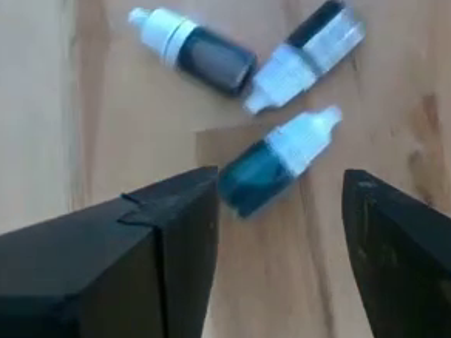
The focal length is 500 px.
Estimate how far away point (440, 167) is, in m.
0.173
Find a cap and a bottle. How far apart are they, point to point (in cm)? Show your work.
Cap: at (300, 139), depth ≈ 17.0 cm
Bottle: at (328, 34), depth ≈ 16.8 cm
Offset across the image ≈ 3.6 cm
Depth offset = 17.0 − 16.8 = 0.2 cm
Distance = √(offset across the image² + depth offset²) = √(3.6² + 0.2²) = 3.6 cm
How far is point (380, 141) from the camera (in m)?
0.176
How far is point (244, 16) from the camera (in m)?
0.186
